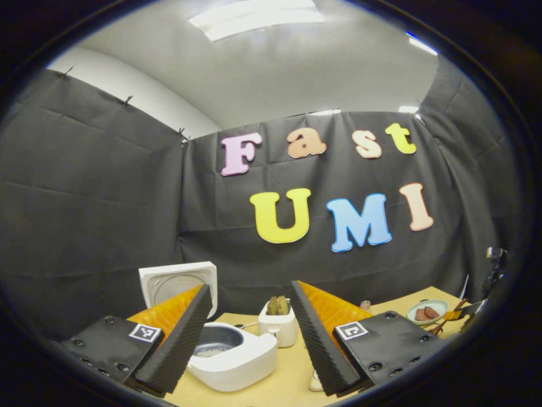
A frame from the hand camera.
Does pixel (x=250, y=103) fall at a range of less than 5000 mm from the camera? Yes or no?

Yes

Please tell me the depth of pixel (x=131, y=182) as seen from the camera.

Looks like 80.1 cm.

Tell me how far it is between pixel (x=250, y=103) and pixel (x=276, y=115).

Roughly 49.6 cm in a straight line.

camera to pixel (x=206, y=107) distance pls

About 240.3 cm from the camera.

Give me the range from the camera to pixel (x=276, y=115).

Approximately 265.9 cm.

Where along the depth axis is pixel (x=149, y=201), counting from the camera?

I'd estimate 91.9 cm.

